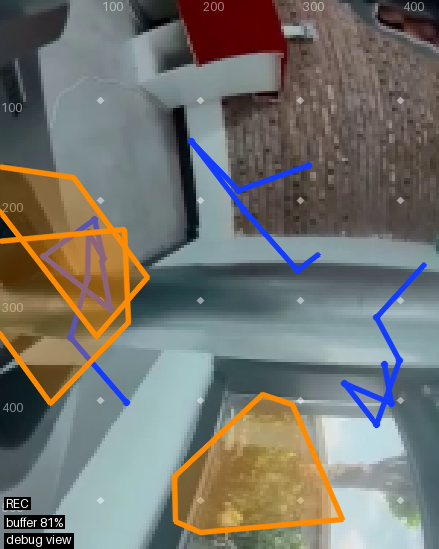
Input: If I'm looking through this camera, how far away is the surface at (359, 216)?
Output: approx. 1.46 m
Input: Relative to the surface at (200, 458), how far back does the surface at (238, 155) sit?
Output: approx. 1.16 m
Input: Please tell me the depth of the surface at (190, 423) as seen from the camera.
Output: approx. 0.43 m
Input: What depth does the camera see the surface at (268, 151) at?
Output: approx. 1.48 m
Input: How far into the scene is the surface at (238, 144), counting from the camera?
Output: approx. 1.50 m
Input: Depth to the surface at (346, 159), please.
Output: approx. 1.38 m
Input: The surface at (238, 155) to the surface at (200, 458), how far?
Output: approx. 1.72 m
